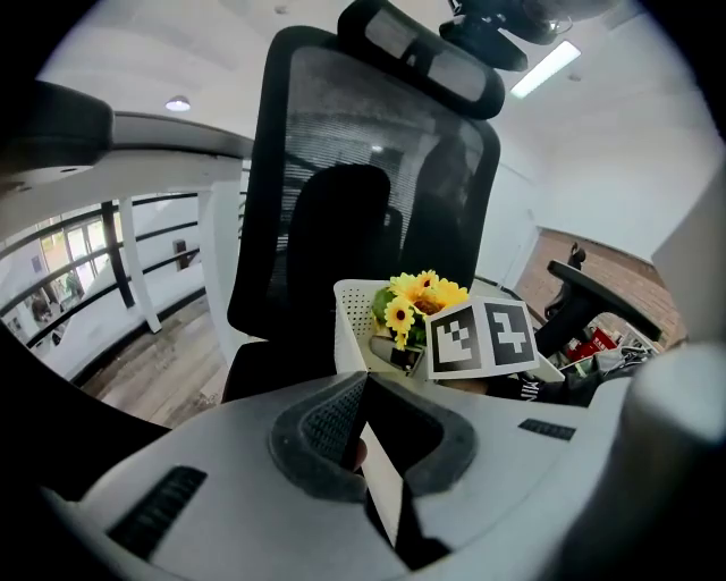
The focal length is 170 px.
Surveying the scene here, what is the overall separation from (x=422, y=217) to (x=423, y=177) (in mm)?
69

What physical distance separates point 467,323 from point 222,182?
0.351 m

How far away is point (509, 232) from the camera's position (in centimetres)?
260.6

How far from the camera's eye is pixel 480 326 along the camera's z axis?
114mm

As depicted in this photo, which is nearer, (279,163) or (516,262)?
(279,163)

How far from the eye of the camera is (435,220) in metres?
0.293

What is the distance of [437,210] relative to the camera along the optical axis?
28.6cm

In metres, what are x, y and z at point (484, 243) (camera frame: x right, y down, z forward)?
(2.241, -0.849, 2.810)

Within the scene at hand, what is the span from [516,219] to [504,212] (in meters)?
0.311

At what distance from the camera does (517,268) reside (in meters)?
2.754

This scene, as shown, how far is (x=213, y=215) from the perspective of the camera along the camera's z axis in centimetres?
20.8

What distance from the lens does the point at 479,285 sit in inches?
109.74

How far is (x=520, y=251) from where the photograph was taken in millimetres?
2663

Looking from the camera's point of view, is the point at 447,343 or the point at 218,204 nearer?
the point at 447,343

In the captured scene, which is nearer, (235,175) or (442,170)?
(235,175)

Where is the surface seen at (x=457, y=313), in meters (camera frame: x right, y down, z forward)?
(0.078, 0.022, 0.135)

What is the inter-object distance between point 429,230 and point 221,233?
371 millimetres
